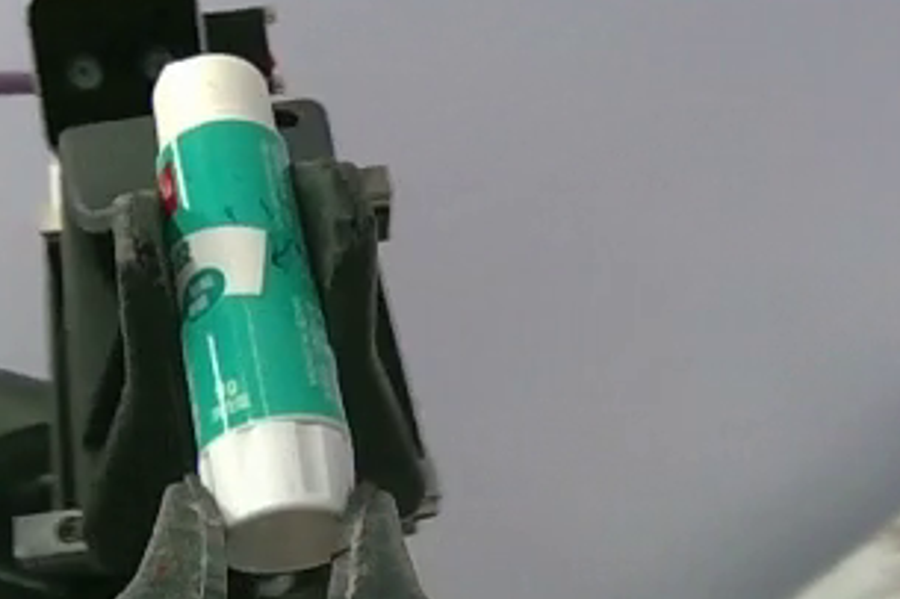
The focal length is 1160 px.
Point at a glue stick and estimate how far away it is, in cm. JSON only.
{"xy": [261, 364], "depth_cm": 14.2}
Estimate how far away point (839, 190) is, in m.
0.706
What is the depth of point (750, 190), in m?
0.703
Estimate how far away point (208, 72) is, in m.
0.171
